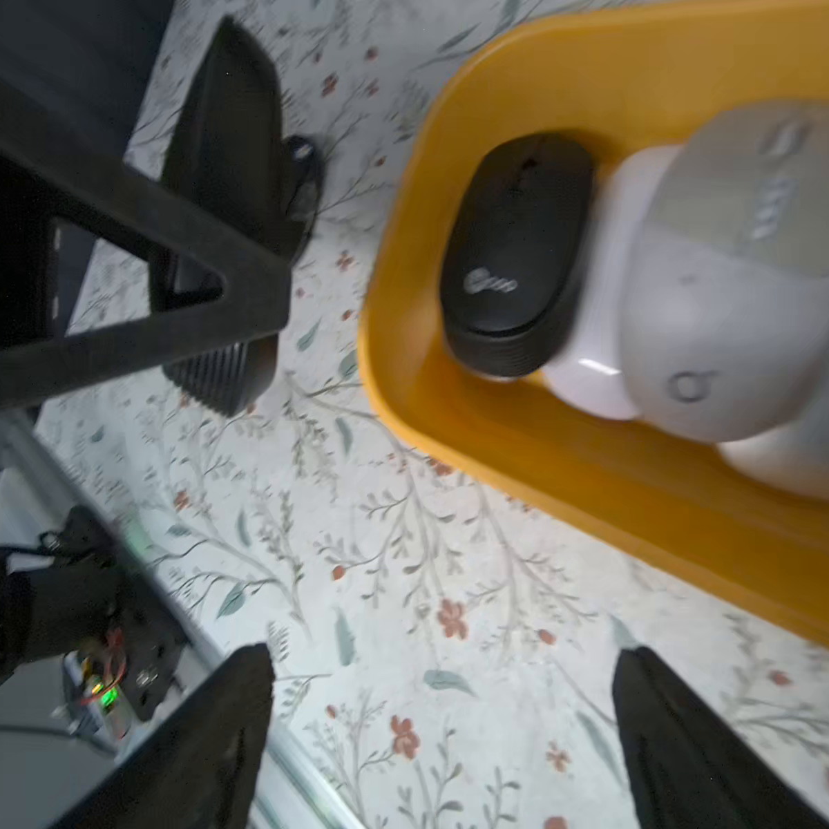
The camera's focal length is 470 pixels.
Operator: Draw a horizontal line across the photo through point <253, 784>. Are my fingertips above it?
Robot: Yes
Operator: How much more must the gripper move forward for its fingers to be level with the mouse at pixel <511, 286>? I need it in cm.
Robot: 12.1 centimetres
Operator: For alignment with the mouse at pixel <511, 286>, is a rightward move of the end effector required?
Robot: Yes
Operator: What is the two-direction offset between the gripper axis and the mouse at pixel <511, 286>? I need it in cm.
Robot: Right by 2.4 centimetres and up by 4.6 centimetres
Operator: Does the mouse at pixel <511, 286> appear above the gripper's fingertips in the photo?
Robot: Yes
